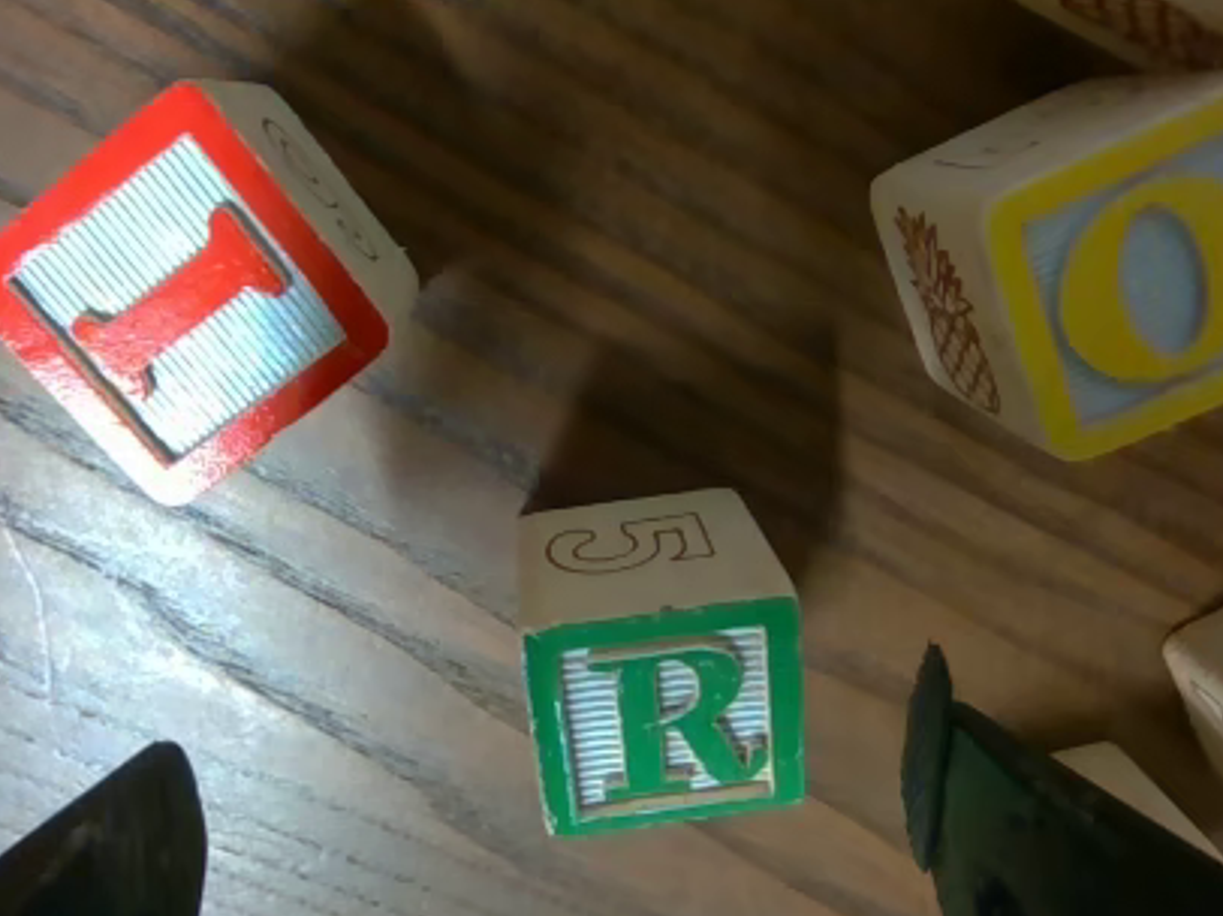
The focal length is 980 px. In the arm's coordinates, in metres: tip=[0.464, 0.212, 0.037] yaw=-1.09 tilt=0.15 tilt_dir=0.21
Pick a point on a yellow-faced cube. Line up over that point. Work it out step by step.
Yellow-faced cube: at (1104, 233)
Spot straight below the gripper: (523, 742)
Gap right in the picture ~ 0.053 m
Gap up in the picture ~ 0.055 m
Picture right, in the arm's axes = (cos(yaw), sin(yaw)) = (cos(-1.09), sin(-1.09)) = (0.462, -0.887)
Picture up, in the arm's axes = (-sin(yaw), cos(yaw)) = (0.887, 0.462)
Move = gap right * picture right + gap up * picture up = 0.053 * (0.462, -0.887) + 0.055 * (0.887, 0.462) = (0.073, -0.022) m
New position = tip + move = (0.464, 0.212) + (0.073, -0.022) = (0.537, 0.190) m
Length of the move = sqrt(0.073**2 + (-0.022)**2) = 0.076 m
Lined up to begin with (within 0.02 m)? 0.076 >= 0.02, so no
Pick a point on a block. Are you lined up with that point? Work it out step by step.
Block: at (194, 287)
Spot straight below the gripper: (523, 742)
Gap right in the picture ~ -0.030 m
Gap up in the picture ~ 0.050 m
Picture right, in the arm's axes = (cos(yaw), sin(yaw)) = (cos(-1.09), sin(-1.09)) = (0.462, -0.887)
Picture up, in the arm's axes = (-sin(yaw), cos(yaw)) = (0.887, 0.462)
Move = gap right * picture right + gap up * picture up = -0.030 * (0.462, -0.887) + 0.050 * (0.887, 0.462) = (0.030, 0.050) m
New position = tip + move = (0.464, 0.212) + (0.030, 0.050) = (0.494, 0.262) m
Length of the move = sqrt(0.030**2 + 0.050**2) = 0.058 m
Lined up (within 0.02 m)? 0.058 >= 0.02, so no
